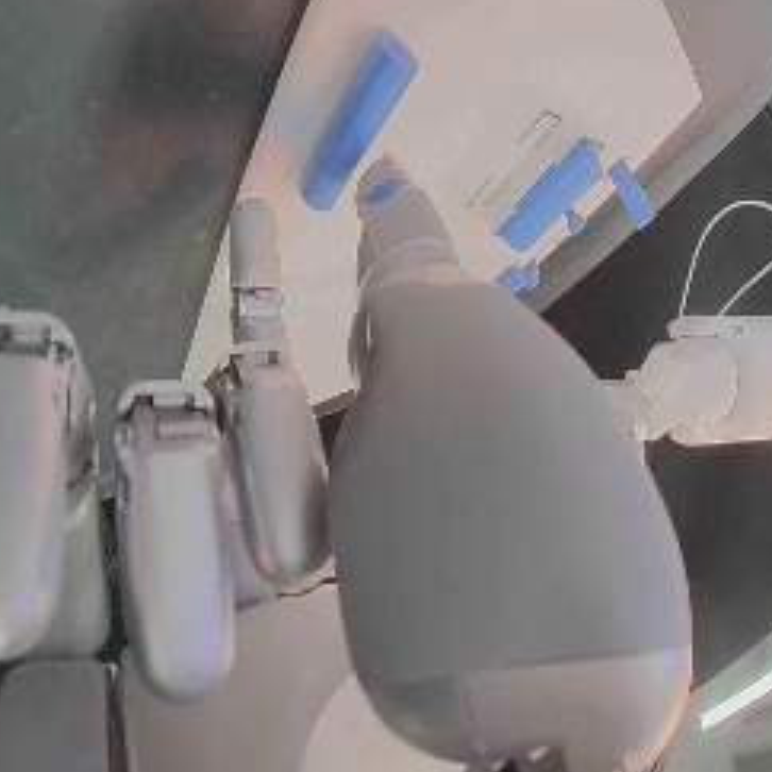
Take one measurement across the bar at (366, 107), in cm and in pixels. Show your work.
Real span ≈ 5.3 cm
Opposite edges: (313, 208), (401, 42)
Apparent span = √((401 − 313)² + (208 − 42)²) = 188 px
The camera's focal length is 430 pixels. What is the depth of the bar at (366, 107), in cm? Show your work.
Depth = focal length × real span / apparent span = 430 × 5.3 / 188 = 12.1 cm
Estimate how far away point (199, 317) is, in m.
0.19
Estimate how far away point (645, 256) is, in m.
0.68
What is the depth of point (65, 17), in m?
0.07
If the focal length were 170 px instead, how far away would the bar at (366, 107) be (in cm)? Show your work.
Depth = focal length × real span / apparent span = 170 × 5.3 / 188 = 4.8 cm
